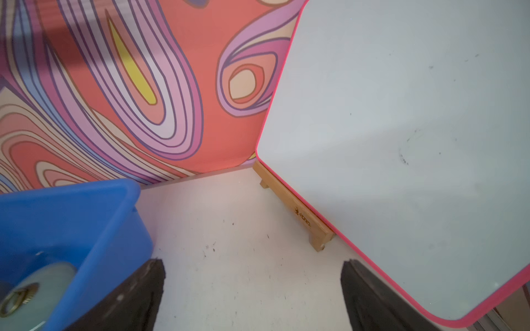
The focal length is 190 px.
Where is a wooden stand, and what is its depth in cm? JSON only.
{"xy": [321, 233], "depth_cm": 25.6}
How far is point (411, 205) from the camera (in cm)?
19.5
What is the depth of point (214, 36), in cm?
35.0
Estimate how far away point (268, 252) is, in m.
0.30
